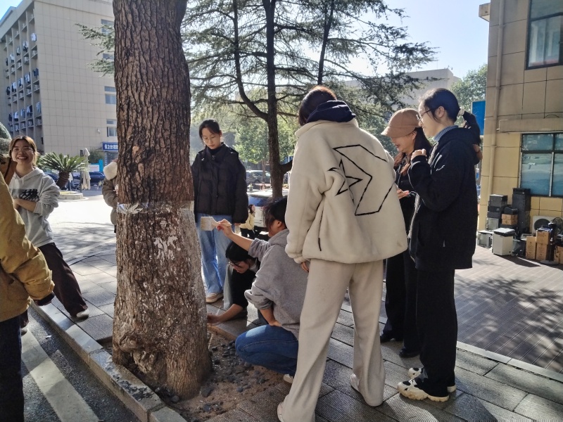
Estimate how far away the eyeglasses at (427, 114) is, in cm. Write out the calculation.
Edges: (418, 117), (436, 117)
Actual size ≈ 9.3 cm
Size in the image = 436 - 418 = 18 px
Focal length ≈ 420 px
Distance = focal length · actual size / size in the image = 420 · 9.3 / 18 = 217.0 cm
